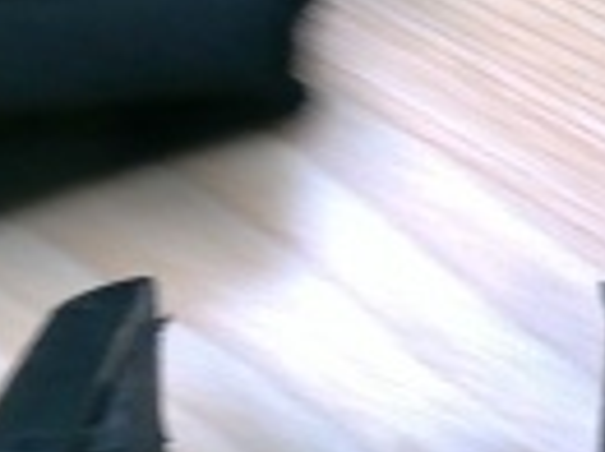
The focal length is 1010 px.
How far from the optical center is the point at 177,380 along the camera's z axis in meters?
0.124

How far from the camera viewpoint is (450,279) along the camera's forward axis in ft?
0.431

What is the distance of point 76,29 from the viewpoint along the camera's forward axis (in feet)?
0.444

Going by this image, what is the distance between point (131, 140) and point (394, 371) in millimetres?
50

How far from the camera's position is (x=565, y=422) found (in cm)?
12.1

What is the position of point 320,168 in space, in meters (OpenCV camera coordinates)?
(0.003, -0.008, 0.141)

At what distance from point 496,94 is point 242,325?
5.1 cm

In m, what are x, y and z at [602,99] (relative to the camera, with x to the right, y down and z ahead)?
(0.043, -0.018, 0.146)

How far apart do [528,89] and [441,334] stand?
4.2cm

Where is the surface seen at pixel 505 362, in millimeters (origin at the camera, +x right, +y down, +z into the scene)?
(25, 17, 125)

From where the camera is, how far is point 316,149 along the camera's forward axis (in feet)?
0.467

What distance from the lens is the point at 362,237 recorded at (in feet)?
0.443

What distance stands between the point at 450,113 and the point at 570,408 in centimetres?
4.6

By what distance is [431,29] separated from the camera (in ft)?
0.504

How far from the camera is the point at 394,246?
0.134 m

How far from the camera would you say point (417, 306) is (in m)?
0.129
